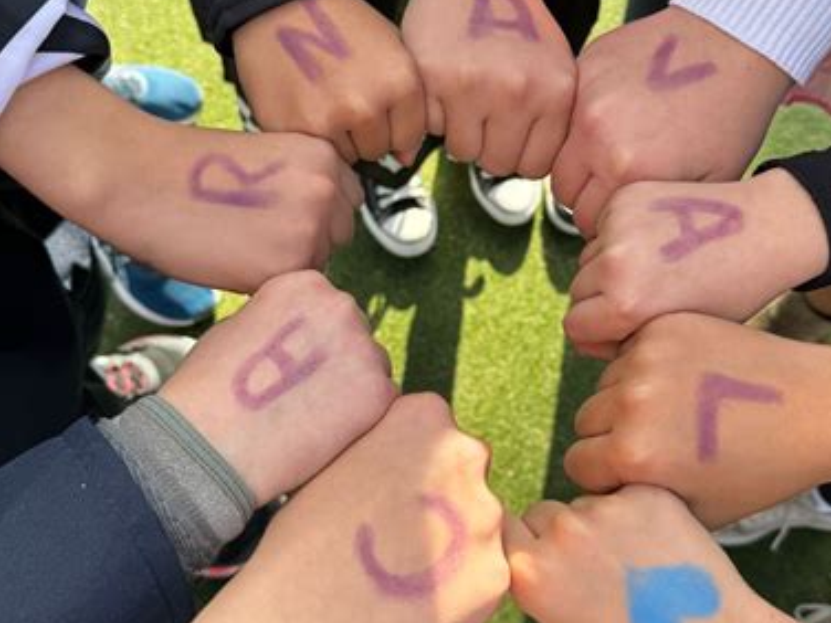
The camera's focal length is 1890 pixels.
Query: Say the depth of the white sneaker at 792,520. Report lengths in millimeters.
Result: Approx. 1559 mm.
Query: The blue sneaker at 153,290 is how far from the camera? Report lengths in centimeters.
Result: Approx. 163.7 cm.
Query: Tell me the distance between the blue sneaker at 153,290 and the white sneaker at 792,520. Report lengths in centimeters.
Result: Approx. 57.6 cm.
